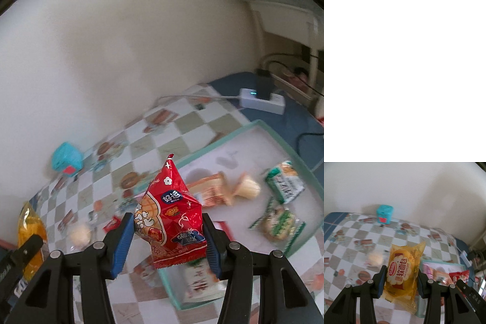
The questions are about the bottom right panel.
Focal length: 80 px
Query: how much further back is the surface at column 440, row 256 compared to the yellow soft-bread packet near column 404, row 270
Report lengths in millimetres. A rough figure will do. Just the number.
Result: 278
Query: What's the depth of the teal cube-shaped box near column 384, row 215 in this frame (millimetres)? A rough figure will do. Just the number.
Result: 363
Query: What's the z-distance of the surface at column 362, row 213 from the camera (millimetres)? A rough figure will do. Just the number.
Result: 443
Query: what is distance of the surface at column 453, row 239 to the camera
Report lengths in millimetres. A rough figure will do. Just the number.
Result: 467
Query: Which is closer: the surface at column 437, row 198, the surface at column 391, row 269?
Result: surface at column 391, row 269
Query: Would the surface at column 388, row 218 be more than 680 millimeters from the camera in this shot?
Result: no
